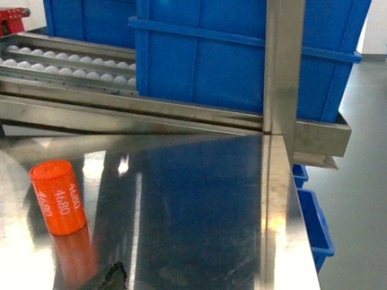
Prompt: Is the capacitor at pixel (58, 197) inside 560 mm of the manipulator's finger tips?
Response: yes

